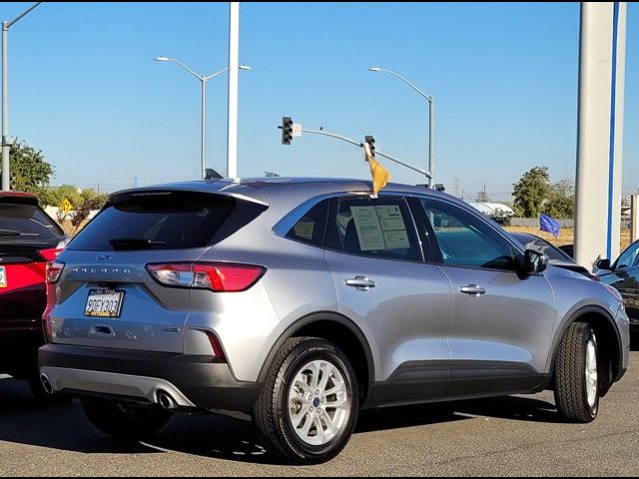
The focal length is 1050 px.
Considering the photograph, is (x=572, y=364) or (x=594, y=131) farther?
(x=594, y=131)

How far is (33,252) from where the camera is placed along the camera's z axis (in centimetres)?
840

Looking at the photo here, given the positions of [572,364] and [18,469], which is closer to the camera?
[18,469]

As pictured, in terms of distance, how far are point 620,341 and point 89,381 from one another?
171 inches

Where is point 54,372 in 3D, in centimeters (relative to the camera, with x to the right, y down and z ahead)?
(-162, 81, 640)

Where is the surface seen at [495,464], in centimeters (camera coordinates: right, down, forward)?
(107, 137, 637)

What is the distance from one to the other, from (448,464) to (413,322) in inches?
37.4

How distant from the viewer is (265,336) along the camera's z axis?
5910 millimetres

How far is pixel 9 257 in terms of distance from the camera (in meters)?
8.23

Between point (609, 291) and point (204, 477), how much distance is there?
12.7ft

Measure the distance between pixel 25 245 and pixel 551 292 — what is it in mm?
4151

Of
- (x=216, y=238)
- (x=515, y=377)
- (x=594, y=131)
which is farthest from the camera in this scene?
(x=594, y=131)

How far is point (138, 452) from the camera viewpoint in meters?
6.77

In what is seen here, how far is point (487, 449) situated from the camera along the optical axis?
22.5ft

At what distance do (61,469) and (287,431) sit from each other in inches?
53.4

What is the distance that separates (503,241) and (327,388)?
2.01 metres

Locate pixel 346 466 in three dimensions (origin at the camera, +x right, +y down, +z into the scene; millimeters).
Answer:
(165, 1361, 6285)

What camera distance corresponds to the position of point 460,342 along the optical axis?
7.11 m

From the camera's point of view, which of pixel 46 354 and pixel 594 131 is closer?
pixel 46 354

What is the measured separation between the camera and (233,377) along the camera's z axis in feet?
19.1

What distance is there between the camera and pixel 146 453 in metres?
6.72

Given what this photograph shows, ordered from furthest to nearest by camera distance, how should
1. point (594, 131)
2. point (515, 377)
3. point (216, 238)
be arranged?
1. point (594, 131)
2. point (515, 377)
3. point (216, 238)

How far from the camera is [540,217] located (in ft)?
105
